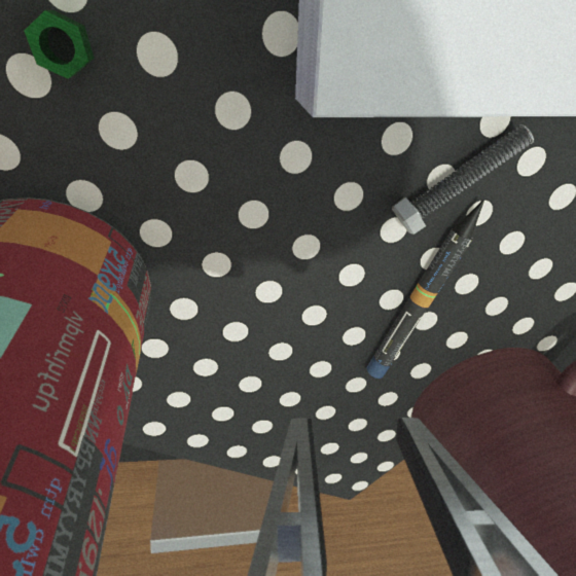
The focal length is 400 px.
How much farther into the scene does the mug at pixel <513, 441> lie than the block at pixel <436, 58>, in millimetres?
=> approx. 75 millimeters
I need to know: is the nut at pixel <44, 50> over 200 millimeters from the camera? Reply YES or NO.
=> NO
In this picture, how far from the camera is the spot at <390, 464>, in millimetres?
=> approx. 260 millimeters
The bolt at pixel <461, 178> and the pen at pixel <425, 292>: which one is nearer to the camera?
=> the bolt
